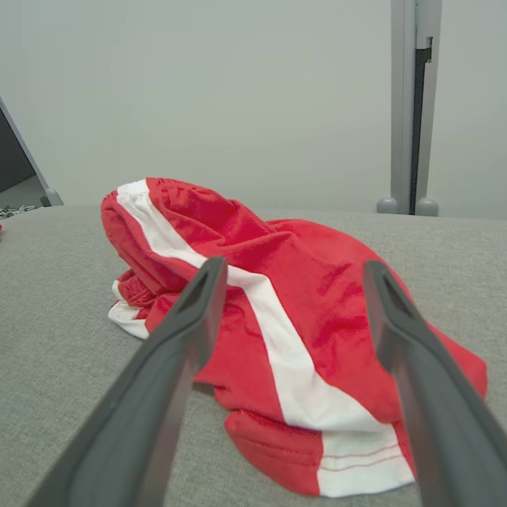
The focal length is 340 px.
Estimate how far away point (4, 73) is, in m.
0.801
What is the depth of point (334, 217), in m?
0.379
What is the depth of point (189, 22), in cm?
58.6
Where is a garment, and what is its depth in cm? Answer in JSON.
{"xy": [305, 389], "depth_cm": 16.7}
